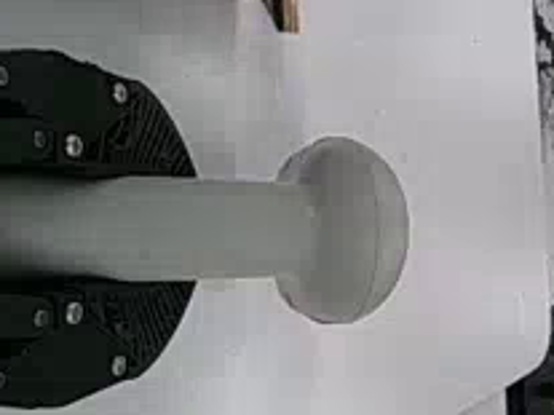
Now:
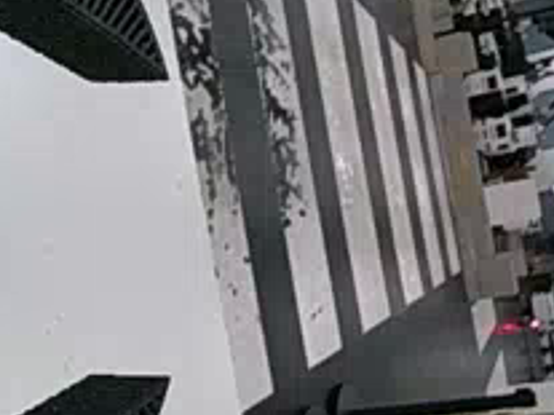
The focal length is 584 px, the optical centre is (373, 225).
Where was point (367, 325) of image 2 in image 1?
out of view
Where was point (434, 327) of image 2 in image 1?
out of view
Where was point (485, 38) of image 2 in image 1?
out of view
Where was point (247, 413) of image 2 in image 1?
hidden
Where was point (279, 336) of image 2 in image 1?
hidden
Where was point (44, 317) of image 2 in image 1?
[392, 93]
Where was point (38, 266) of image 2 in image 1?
[391, 34]
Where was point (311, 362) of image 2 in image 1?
hidden
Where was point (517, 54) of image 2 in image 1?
out of view
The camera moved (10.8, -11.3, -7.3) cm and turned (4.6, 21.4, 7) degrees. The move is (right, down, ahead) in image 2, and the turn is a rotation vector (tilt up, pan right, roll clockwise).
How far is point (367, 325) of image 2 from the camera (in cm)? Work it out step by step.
Match in image 1: out of view, so can't triangulate
Depth ≈ 329.6 cm
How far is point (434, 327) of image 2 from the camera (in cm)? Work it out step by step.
Match in image 1: out of view, so can't triangulate
Depth ≈ 477.8 cm
